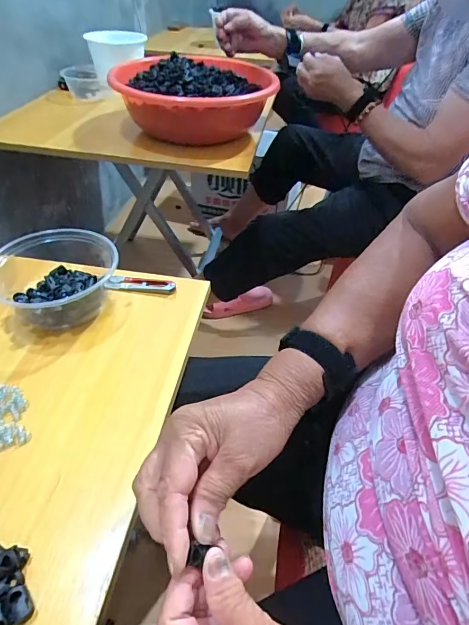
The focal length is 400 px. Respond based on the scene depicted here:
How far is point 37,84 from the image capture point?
1.02 m

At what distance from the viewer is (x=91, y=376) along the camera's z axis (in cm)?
39.7

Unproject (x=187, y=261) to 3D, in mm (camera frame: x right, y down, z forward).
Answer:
(-138, -149, 1178)

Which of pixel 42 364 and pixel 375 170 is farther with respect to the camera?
pixel 375 170

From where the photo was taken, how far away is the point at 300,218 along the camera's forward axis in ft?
3.02

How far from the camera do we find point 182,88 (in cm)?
75.9

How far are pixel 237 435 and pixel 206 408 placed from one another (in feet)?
0.10

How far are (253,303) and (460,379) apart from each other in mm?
1015

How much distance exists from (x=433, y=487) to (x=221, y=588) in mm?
134

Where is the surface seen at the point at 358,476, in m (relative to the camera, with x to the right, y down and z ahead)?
(0.084, 0.111, 0.270)

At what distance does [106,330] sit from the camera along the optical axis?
17.41 inches

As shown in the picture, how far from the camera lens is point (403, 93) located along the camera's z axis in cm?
89.2

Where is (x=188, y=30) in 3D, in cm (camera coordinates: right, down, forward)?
(-18.7, -115.1, 163.8)

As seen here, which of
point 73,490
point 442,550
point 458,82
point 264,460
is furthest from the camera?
point 458,82

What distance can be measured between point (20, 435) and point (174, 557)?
19.1 centimetres

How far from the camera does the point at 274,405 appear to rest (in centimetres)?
28.6

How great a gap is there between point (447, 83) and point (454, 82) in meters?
0.04

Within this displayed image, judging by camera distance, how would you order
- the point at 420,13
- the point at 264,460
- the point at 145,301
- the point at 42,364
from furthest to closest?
the point at 420,13 → the point at 145,301 → the point at 42,364 → the point at 264,460

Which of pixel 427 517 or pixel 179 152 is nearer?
pixel 427 517

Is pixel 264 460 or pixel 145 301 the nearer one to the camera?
pixel 264 460

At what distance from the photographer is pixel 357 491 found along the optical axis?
26.5cm

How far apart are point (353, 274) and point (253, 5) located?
2.56 meters

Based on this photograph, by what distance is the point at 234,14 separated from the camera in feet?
2.67
